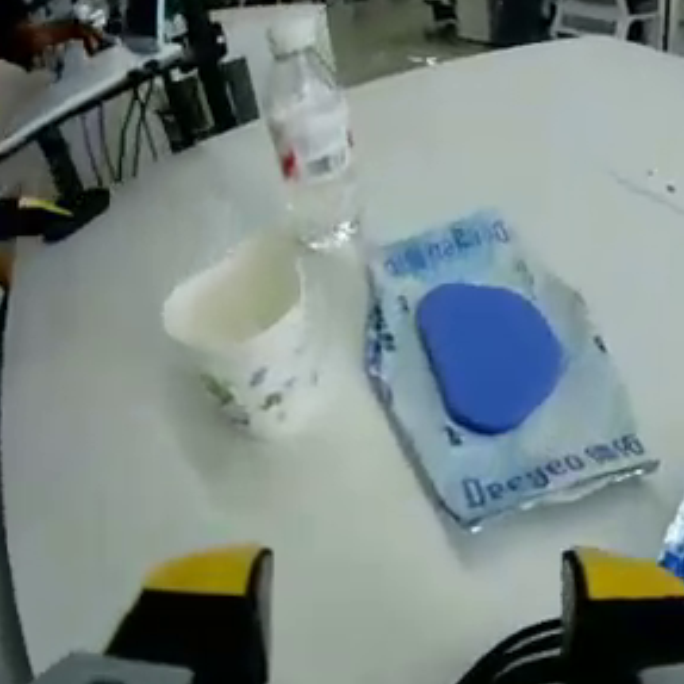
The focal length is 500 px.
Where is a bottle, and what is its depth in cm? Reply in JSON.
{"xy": [306, 103], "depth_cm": 30.3}
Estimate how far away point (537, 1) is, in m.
2.781
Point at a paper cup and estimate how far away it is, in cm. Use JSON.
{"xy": [237, 322], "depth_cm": 25.7}
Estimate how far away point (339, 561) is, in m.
0.211
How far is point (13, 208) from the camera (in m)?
0.272
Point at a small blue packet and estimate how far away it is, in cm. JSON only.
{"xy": [575, 446], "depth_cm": 22.9}
